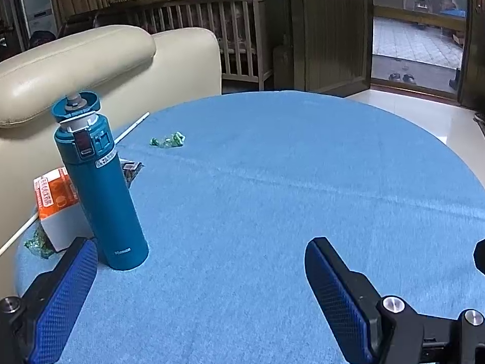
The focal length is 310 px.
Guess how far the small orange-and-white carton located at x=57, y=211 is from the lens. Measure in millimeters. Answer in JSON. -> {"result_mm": 396}
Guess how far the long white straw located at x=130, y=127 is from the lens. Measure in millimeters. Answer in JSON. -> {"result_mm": 758}
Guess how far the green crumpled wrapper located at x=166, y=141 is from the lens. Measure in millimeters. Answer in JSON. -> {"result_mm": 669}
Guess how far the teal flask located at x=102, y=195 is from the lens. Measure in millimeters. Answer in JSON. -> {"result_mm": 318}
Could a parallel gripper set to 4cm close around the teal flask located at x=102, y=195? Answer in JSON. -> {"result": false}
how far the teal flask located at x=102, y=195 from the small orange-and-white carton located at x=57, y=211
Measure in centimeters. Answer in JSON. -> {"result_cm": 12.7}
